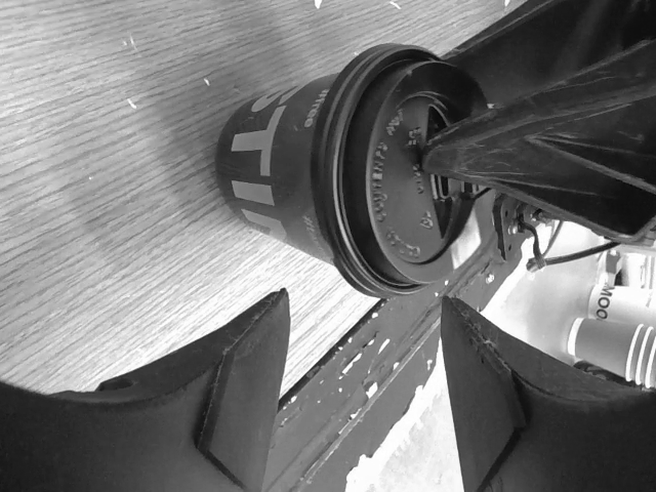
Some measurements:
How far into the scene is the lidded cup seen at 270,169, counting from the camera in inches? 6.5
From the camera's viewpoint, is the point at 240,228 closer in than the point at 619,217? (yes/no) No
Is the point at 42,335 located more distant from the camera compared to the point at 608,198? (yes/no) Yes
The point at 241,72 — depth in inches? 8.3
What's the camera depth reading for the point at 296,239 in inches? 6.6
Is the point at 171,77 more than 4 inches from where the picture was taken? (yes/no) Yes
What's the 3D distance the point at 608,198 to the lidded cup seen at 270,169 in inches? 4.8
